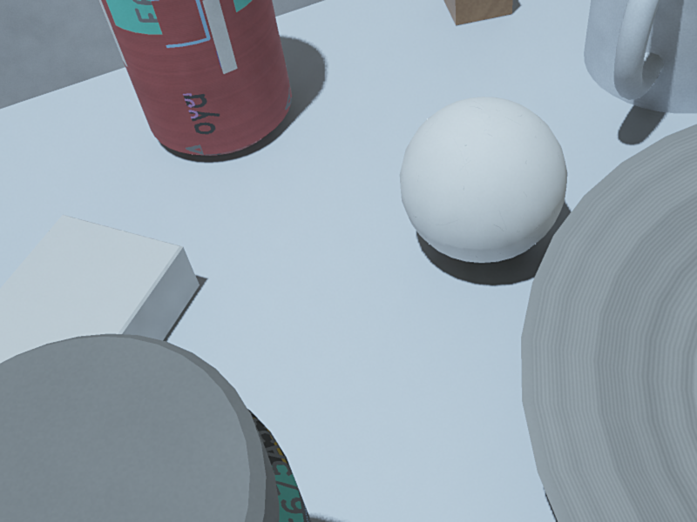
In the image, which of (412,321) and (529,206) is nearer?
(529,206)

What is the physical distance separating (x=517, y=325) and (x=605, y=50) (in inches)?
5.30

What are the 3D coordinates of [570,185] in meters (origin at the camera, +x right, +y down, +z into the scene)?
(0.086, -0.029, 0.303)

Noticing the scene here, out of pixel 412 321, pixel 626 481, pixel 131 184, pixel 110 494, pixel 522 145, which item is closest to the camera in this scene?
pixel 110 494

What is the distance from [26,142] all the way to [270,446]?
0.897 feet

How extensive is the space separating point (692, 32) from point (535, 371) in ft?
0.51

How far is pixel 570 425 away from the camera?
0.718 feet

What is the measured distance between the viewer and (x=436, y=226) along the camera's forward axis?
0.838 ft

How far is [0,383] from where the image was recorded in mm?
131

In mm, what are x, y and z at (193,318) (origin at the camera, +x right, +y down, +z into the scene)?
(-56, 21, 283)

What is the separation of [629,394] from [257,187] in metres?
0.17

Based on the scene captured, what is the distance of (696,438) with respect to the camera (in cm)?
22.7

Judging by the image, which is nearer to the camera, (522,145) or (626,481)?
(626,481)

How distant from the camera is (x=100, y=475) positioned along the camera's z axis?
0.12m

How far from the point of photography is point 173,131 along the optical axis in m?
0.33

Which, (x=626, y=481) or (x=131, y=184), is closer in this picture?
(x=626, y=481)

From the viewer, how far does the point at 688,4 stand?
0.939ft

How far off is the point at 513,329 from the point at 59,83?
0.57m

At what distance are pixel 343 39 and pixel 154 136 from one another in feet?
0.35

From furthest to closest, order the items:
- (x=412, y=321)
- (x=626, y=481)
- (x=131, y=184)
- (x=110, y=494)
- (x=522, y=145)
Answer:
(x=131, y=184)
(x=412, y=321)
(x=522, y=145)
(x=626, y=481)
(x=110, y=494)

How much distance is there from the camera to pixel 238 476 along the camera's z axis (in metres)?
0.12

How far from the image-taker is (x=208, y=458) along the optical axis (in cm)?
11.8

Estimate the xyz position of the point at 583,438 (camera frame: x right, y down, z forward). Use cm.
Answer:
(6.5, 4.9, 21.7)
